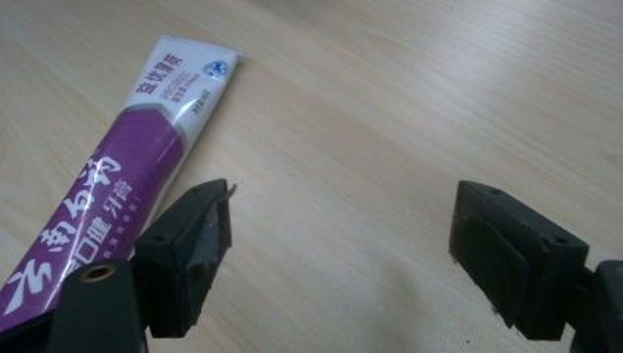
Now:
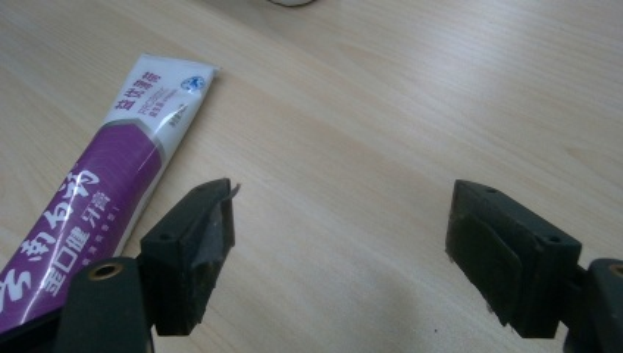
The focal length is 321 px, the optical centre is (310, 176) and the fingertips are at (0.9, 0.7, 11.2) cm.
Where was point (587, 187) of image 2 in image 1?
out of view
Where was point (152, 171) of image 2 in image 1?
[173, 160]
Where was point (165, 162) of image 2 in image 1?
[186, 151]
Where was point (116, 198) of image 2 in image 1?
[138, 187]
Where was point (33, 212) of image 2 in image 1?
[49, 198]
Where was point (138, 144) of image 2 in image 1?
[160, 131]
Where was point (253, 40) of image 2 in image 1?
[278, 26]
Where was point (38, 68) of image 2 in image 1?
[55, 45]
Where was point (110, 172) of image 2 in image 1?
[132, 160]
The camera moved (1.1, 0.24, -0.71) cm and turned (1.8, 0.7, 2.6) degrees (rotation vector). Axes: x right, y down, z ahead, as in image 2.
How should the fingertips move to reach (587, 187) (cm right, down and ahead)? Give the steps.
Match in image 1: out of view, so can't triangulate
Estimated depth ≈ 16.2 cm
Right of the camera = (x − centre x) × depth ÷ focal length = (587 − 310) × 16.2 ÷ 321 = 14.0 cm
Down from the camera = (y − centre y) × depth ÷ focal length = (187 − 176) × 16.2 ÷ 321 = 0.6 cm
From the fingertips = (right, down, depth) − fingertips = (14.0, 0.6, 16.2) − (0.9, 0.7, 11.2) = (13.1, -0.1, 5.0) cm
Between the fingers? no
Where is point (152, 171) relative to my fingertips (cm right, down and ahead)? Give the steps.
Match in image 1: (173, 160)
Lens distortion: small, but the shift is too small to rely on once the turn is undone
Estimated depth ≈ 14.3 cm
Right of the camera = (x − centre x) × depth ÷ focal length = (152 − 310) × 14.3 ÷ 321 = -7.0 cm
Down from the camera = (y − centre y) × depth ÷ focal length = (171 − 176) × 14.3 ÷ 321 = -0.2 cm
From the fingertips = (right, down, depth) − fingertips = (-7.0, -0.2, 14.3) − (0.9, 0.7, 11.2) = (-7.9, -0.9, 3.1) cm
Between the fingers? no
